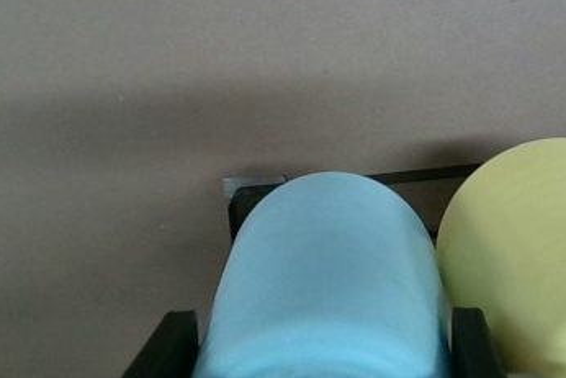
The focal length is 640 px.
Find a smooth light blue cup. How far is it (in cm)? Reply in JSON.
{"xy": [321, 377], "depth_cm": 11.7}
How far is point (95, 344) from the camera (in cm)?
28.5
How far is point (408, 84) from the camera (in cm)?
28.1
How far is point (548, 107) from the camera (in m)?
0.288
